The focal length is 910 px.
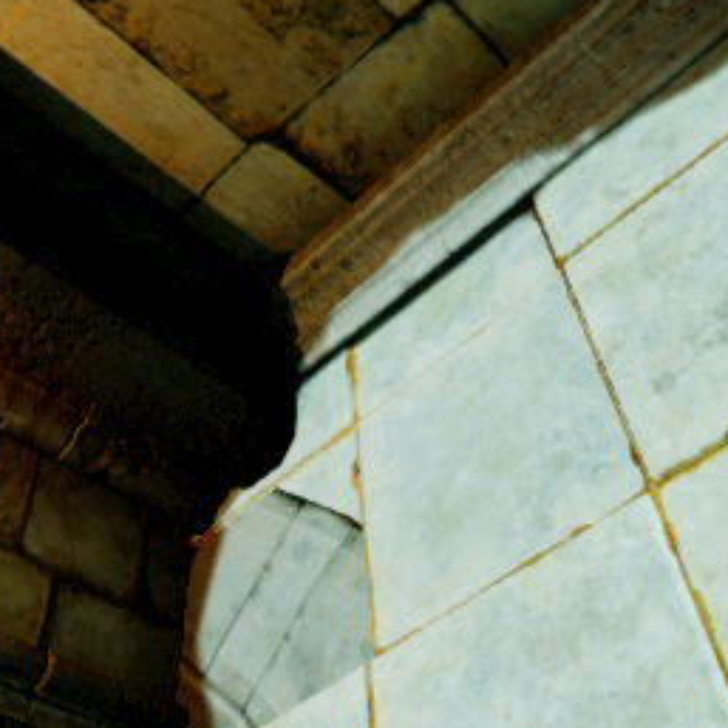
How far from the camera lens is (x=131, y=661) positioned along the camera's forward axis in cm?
275

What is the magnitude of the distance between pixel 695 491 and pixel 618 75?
52.3 inches

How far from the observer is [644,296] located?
217 cm

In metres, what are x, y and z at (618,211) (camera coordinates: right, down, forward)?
(0.69, -0.42, 2.41)

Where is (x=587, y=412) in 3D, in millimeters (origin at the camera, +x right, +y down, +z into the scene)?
(531, 105, 2147)

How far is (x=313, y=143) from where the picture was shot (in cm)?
292

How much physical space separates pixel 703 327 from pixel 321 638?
1260mm

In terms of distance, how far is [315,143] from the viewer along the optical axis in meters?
2.92

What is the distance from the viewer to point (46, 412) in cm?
284

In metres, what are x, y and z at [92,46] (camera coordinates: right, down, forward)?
(-0.81, -0.96, 2.66)

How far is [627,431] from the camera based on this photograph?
6.62ft

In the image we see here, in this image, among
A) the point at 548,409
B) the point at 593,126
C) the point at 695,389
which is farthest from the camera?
the point at 593,126

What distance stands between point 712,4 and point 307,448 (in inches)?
70.8

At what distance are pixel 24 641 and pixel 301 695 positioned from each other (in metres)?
0.75

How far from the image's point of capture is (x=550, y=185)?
2.70 m

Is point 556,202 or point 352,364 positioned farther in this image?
point 352,364

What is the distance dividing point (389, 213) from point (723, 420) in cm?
145

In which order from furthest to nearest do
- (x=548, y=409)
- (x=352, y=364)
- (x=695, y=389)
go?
1. (x=352, y=364)
2. (x=548, y=409)
3. (x=695, y=389)

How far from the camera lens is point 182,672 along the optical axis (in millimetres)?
2839

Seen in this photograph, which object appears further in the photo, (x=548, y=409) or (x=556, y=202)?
(x=556, y=202)

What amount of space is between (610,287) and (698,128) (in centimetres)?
51

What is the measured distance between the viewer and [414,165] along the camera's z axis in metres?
2.90

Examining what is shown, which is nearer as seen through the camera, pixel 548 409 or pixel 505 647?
pixel 505 647
